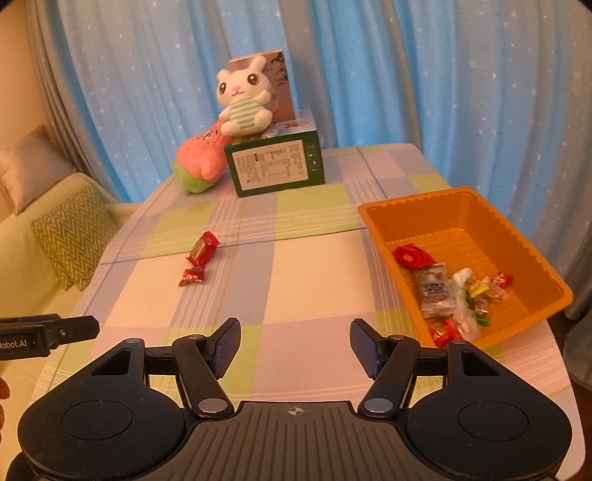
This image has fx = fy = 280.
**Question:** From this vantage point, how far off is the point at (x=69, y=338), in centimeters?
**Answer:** 14.9

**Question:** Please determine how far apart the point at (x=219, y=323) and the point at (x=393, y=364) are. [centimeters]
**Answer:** 33.6

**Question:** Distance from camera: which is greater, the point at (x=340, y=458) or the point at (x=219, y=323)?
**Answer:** point at (x=219, y=323)

